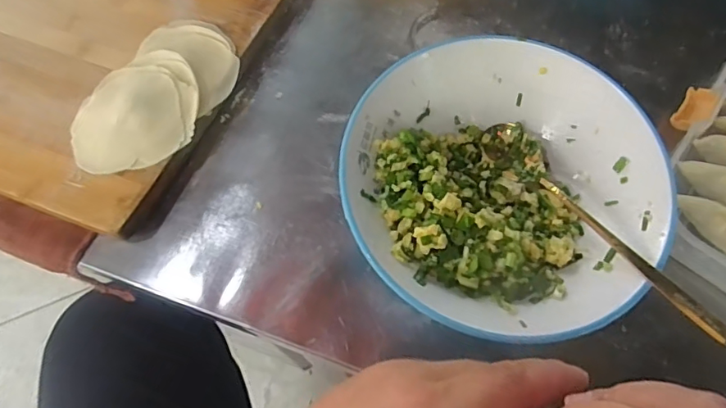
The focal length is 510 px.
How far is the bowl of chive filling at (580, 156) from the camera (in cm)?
33.2
